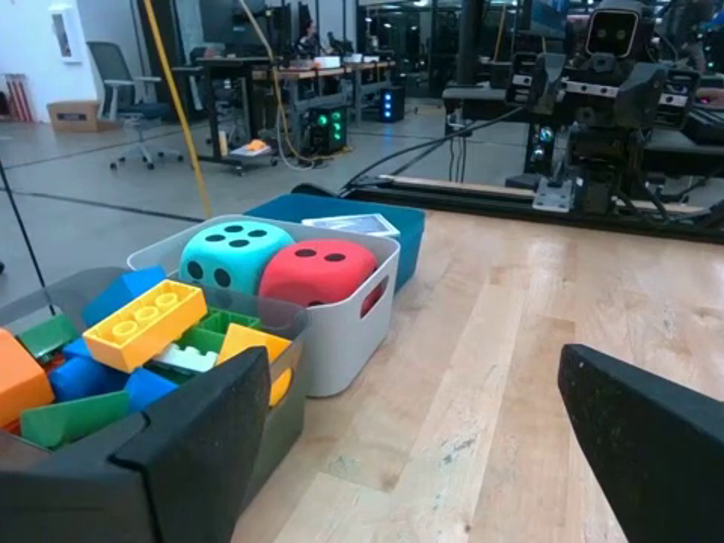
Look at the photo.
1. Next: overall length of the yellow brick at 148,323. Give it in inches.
2.8 in
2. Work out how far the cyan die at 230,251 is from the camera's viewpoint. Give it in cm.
39.8 cm
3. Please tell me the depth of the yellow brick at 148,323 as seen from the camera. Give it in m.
0.284 m
